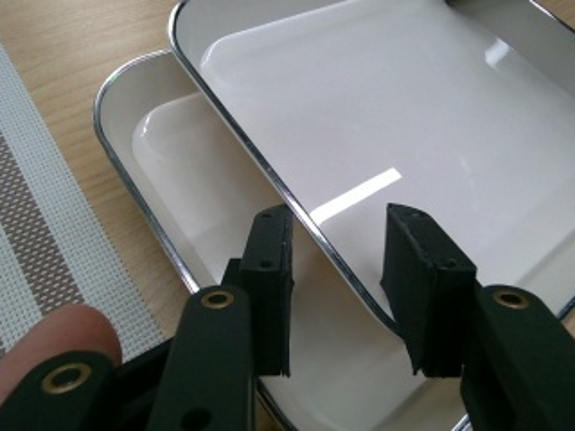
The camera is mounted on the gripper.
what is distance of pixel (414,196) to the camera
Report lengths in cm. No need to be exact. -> 15 cm.
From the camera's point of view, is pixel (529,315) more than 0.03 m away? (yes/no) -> Yes.
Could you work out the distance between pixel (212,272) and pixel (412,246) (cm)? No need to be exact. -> 6 cm.
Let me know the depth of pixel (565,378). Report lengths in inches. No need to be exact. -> 2 in.
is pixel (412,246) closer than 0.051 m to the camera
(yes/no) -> No.
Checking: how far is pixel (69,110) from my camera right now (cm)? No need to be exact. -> 16 cm.
